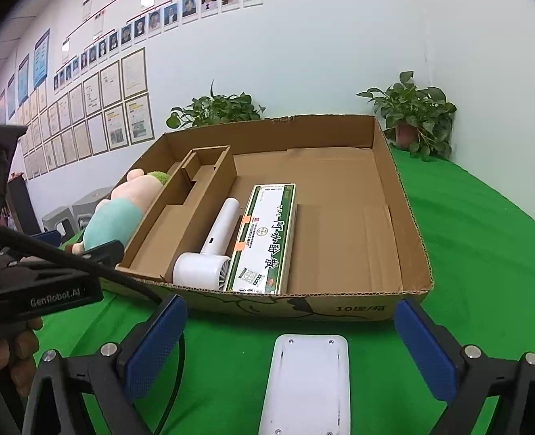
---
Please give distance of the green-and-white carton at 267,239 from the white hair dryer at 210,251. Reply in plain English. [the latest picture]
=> The segment joining the green-and-white carton at 267,239 and the white hair dryer at 210,251 has a length of 6.7 centimetres.
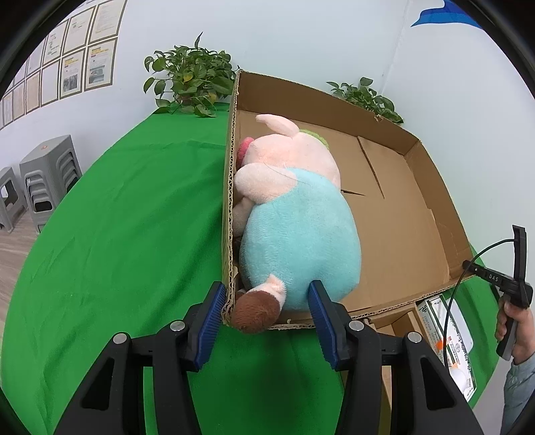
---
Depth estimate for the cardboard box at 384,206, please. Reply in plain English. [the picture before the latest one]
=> The cardboard box at 384,206 lies at roughly 32.0 centimetres from the camera.
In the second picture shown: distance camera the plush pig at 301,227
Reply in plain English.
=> Judging by eye, the plush pig at 301,227 is 12.4 centimetres from the camera.
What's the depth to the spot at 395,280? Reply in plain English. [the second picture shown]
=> The distance between the lens and the spot at 395,280 is 22.7 centimetres.
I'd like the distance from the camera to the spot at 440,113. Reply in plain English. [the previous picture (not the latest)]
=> The estimated depth of the spot at 440,113 from the camera is 76.0 centimetres.
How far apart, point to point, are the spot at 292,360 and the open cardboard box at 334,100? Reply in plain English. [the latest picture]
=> The estimated distance from the open cardboard box at 334,100 to the spot at 292,360 is 37.5 centimetres.
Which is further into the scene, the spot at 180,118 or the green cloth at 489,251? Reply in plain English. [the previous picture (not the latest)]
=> Of the spot at 180,118 and the green cloth at 489,251, the one with the larger depth is the spot at 180,118.
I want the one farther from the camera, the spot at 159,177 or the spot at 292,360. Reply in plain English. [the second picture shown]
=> Given the spot at 159,177 and the spot at 292,360, the farther one from the lens is the spot at 159,177.
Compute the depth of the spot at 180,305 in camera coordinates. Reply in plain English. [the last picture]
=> The z-distance from the camera to the spot at 180,305 is 17.4 centimetres.
